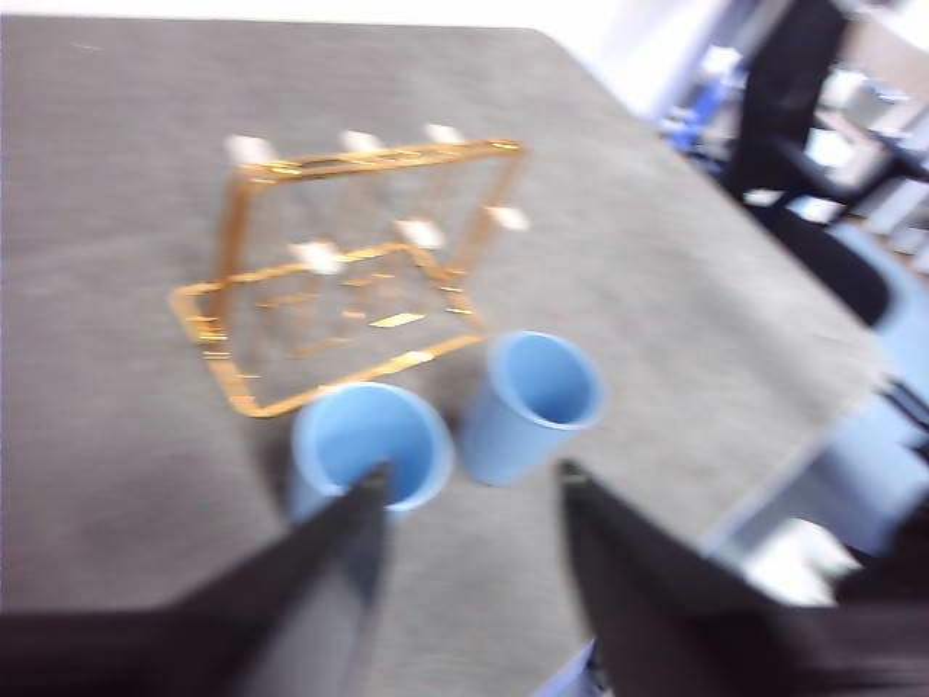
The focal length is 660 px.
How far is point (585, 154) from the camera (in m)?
0.886
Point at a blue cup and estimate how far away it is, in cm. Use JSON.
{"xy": [540, 395], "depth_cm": 50.6}
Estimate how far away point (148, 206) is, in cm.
54.5
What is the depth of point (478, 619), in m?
0.437
